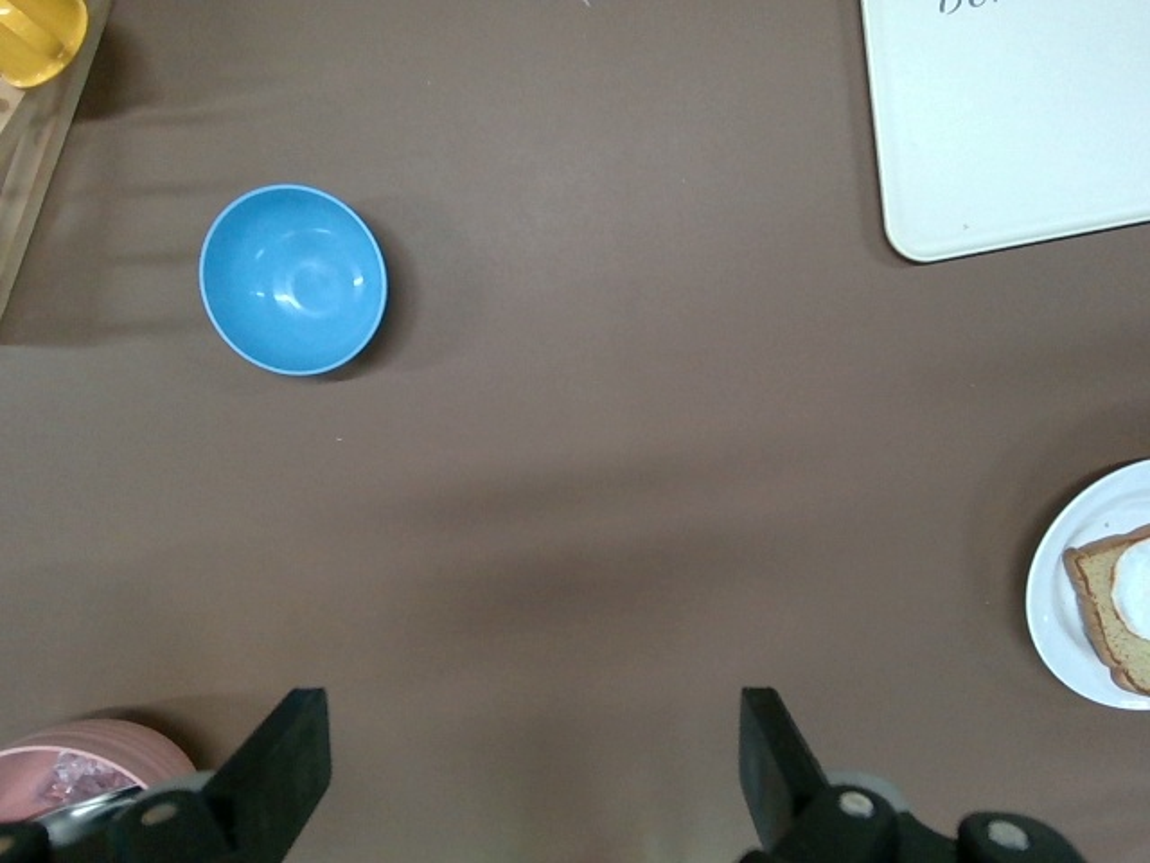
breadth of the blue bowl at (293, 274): 5.2 inches
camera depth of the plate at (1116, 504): 22.8 inches
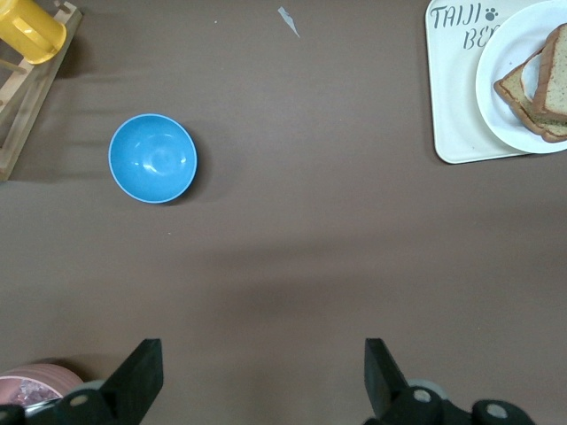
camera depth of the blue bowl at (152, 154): 22.1 inches
